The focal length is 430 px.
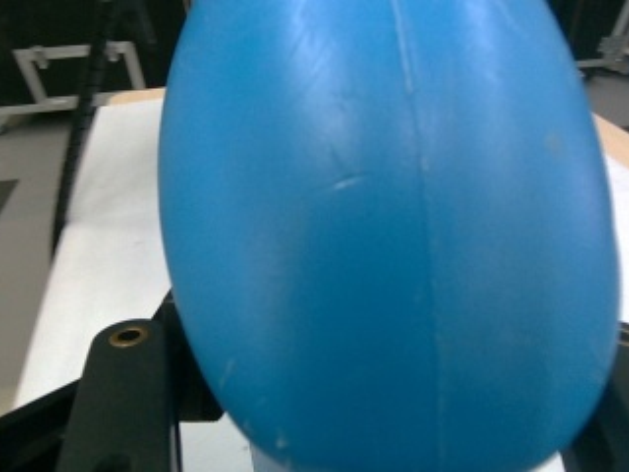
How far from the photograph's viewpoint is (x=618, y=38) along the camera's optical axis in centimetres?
227.1

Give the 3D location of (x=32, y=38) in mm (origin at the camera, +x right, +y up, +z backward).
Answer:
(-1077, 755, -1602)

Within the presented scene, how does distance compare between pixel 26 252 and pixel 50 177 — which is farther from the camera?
pixel 50 177

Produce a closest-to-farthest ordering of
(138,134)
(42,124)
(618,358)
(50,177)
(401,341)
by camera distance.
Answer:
(401,341) < (618,358) < (138,134) < (50,177) < (42,124)

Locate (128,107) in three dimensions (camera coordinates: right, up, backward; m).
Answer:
(-0.228, 0.159, -0.520)

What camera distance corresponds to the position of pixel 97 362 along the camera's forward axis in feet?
0.238

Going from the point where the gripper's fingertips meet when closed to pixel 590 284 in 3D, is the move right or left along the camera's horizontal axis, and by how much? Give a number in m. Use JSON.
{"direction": "right", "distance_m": 0.032}

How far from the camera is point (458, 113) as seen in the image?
55 mm

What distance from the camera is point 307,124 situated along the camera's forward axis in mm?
54

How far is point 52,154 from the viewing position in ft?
5.557

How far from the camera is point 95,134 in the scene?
46.5cm

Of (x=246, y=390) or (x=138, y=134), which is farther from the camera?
(x=138, y=134)

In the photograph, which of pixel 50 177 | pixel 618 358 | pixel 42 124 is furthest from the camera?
pixel 42 124

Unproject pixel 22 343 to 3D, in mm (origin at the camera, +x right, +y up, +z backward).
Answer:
(-712, -262, -1025)

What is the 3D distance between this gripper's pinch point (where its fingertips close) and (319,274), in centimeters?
5.8

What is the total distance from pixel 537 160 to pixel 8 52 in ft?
6.804

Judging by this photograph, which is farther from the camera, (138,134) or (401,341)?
(138,134)

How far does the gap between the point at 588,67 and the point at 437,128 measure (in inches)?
115.28

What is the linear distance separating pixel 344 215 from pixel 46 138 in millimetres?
2128

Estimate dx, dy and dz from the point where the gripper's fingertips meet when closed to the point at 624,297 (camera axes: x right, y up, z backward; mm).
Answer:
(197, -34, -170)

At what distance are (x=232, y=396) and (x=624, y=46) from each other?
298.5cm

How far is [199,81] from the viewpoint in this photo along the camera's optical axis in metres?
0.062

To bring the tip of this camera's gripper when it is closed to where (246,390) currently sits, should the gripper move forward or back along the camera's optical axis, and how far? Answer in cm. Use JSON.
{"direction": "back", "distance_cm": 5.3}

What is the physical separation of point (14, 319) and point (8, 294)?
0.105 metres

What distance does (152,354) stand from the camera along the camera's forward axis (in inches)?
2.94

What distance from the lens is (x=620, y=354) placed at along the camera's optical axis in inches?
3.02
